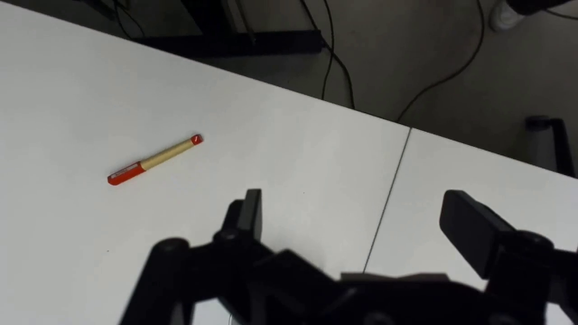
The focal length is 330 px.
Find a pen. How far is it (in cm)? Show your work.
Location: (156, 160)
Edges: (108, 183), (201, 136)
Apparent size = √((201 - 108)² + (183 - 136)²) = 104 px
Real size ≈ 13.5 cm
Distance = focal length × real size / apparent size = 330 × 13.5 / 104 = 42.8 cm
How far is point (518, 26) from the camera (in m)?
1.23
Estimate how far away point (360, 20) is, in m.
1.23
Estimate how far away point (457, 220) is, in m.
0.15
